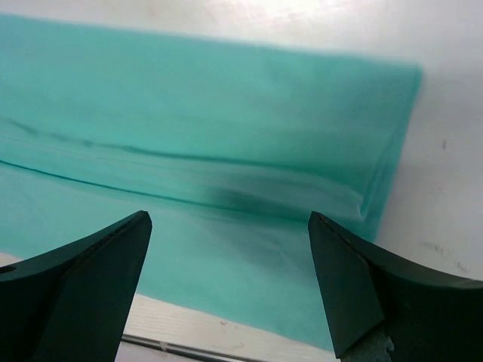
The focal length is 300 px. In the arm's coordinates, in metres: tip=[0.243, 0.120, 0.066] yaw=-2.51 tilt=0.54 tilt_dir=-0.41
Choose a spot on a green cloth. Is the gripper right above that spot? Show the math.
Green cloth: pixel (229, 139)
Spot straight below the gripper: (258, 176)
Gap right in the picture ≈ -0.019 m
Gap up in the picture ≈ 0.024 m
Picture right, in the arm's axes = (cos(yaw), sin(yaw)) = (cos(-2.51), sin(-2.51)) = (-0.807, -0.590)
Picture up, in the arm's axes = (-sin(yaw), cos(yaw)) = (0.590, -0.807)
Move = gap right × picture right + gap up × picture up = -0.019 × (-0.807, -0.590) + 0.024 × (0.590, -0.807) = (0.029, -0.008) m
Target = tip + move = (0.243, 0.120) + (0.029, -0.008) = (0.272, 0.112) m
Length of the move = √(0.029² + (-0.008)²) = 0.030 m
Lined up (within 0.02 m)? 0.030 ≥ 0.02, so no
